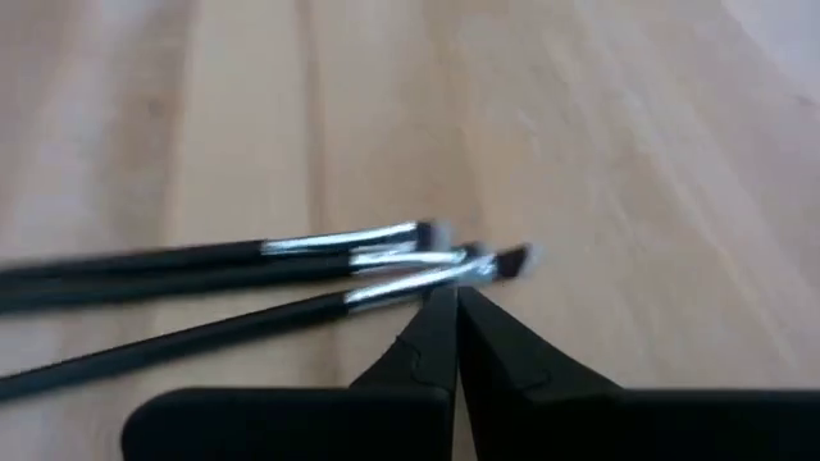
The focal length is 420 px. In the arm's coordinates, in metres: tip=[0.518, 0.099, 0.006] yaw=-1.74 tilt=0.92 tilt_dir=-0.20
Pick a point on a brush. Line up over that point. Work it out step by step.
Brush: pixel (488, 268)
Where the gripper would land: (451, 305)
Error right in the picture: about 0.011 m
Error up in the picture: about 0.010 m
Picture right, in the arm's axes = (cos(yaw), sin(yaw)) = (cos(-1.74), sin(-1.74)) = (-0.168, -0.986)
Picture up, in the arm's axes = (-sin(yaw), cos(yaw)) = (0.986, -0.168)
Move = error right * picture right + error up * picture up = 0.011 * (-0.168, -0.986) + 0.010 * (0.986, -0.168) = (0.008, -0.013) m
New position = tip + move = (0.518, 0.099) + (0.008, -0.013) = (0.526, 0.086) m
Length of the move = sqrt(0.008^2 + (-0.013)^2) = 0.015 m
Already lined up (within 0.02 m)? 0.015 < 0.02, so yes
